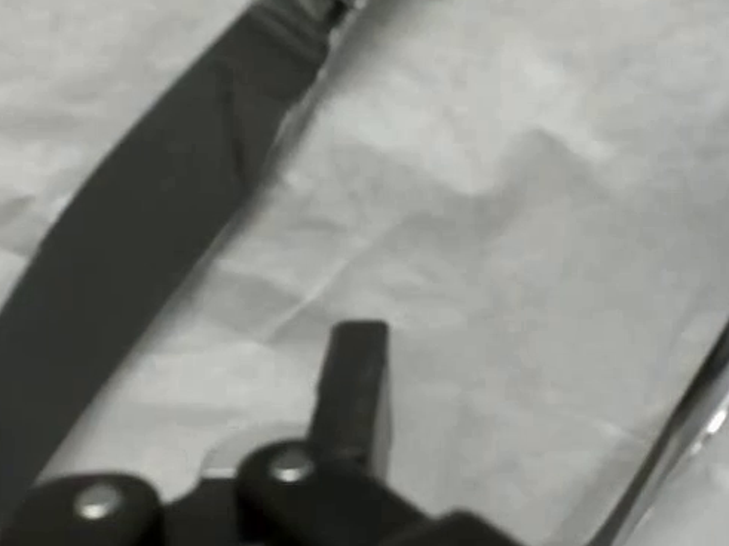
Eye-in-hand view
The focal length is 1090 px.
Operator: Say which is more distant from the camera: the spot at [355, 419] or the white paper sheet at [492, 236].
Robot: My answer is the white paper sheet at [492, 236].
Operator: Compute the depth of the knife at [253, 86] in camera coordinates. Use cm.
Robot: It's about 16.0 centimetres away.
